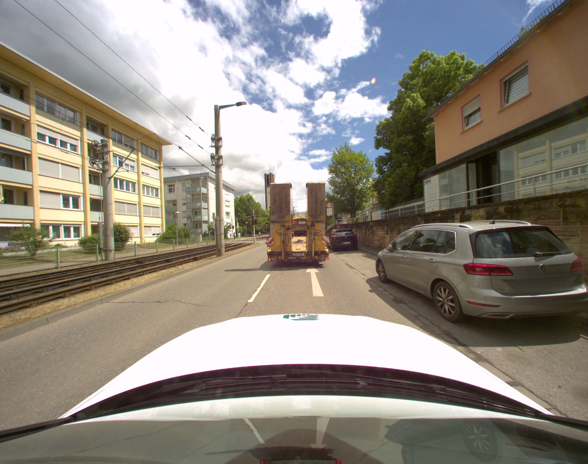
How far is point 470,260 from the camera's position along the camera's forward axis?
3119 mm

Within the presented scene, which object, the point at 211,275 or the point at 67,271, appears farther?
the point at 67,271

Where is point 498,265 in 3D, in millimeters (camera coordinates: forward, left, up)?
(3027, -2757, -474)

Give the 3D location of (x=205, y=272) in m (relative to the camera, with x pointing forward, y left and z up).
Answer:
(8.29, 3.48, -1.55)

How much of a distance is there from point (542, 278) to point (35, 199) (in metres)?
27.8

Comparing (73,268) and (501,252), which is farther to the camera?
(73,268)

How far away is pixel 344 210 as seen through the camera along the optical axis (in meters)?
26.0

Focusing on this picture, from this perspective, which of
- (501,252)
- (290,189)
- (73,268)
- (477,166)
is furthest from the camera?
(73,268)

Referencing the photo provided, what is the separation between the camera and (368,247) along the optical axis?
15341mm

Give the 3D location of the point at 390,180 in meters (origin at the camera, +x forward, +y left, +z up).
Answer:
(15.94, -6.72, 3.61)

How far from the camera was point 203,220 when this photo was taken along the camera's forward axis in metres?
44.5

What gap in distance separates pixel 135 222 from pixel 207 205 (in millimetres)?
19980

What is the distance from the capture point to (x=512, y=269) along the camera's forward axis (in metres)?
2.98

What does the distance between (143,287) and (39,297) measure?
2.35 meters

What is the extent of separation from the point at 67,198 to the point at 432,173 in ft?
97.0

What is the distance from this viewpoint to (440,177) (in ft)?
40.9

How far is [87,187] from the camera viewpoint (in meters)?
21.0

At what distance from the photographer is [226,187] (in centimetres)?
5262

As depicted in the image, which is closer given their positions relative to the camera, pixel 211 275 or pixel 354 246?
pixel 211 275

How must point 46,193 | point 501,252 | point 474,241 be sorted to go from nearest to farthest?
point 501,252 → point 474,241 → point 46,193

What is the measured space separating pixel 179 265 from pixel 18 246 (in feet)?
41.3

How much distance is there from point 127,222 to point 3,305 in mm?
24385

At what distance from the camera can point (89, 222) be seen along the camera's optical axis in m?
21.0
